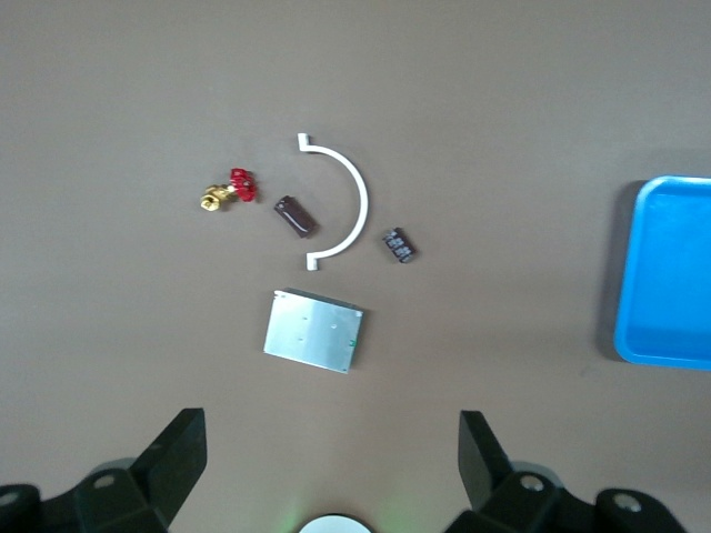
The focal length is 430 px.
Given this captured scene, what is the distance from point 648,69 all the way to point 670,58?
1.18 inches

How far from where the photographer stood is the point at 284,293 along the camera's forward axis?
0.629 m

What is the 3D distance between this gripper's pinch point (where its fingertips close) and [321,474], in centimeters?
60.5

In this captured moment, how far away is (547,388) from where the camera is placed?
25.71 inches

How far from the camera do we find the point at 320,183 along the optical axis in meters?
0.640

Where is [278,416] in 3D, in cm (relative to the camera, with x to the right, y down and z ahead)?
(-13.1, 23.6, 69.6)

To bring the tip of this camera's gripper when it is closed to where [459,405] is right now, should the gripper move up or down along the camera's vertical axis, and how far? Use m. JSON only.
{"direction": "down", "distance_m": 0.147}

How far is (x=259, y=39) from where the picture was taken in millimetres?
619

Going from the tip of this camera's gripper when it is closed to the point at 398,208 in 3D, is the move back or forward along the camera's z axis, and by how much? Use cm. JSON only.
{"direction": "forward", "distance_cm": 47.1}

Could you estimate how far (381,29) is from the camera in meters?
0.604

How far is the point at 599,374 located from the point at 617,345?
6.3cm

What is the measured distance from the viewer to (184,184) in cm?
65.8

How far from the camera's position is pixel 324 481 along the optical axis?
0.704 m

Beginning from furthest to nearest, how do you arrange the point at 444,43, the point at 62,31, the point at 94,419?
the point at 94,419 > the point at 62,31 > the point at 444,43

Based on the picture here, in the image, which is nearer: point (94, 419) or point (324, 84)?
point (324, 84)

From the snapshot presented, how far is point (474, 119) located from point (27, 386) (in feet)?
2.775

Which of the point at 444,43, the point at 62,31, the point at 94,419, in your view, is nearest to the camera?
the point at 444,43

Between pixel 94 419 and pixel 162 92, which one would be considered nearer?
pixel 162 92

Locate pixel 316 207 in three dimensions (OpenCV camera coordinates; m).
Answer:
(-0.064, -0.096, 0.646)

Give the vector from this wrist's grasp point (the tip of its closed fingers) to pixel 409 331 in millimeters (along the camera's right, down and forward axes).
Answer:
(87, 30, 495)

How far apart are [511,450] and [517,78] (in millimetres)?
556

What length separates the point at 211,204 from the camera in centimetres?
62.8

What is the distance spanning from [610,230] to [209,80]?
62.5cm

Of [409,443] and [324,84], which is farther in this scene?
[409,443]

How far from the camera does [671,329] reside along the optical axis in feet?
2.042

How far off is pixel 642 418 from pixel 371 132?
59.2cm

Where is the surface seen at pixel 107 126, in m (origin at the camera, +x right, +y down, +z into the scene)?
(-0.386, -0.223, 0.655)
